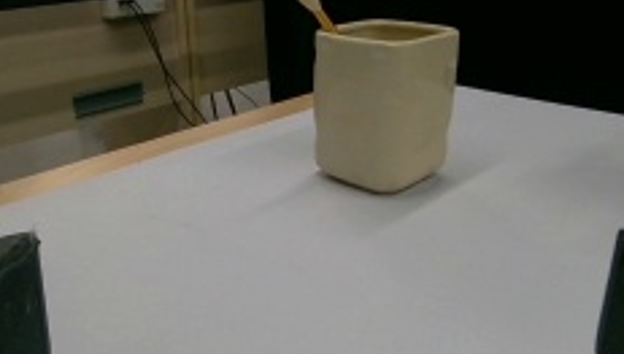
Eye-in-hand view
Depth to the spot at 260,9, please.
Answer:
70.7 inches.
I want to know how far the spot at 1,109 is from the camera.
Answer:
54.0 inches.
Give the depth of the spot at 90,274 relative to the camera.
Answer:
12.7 inches.
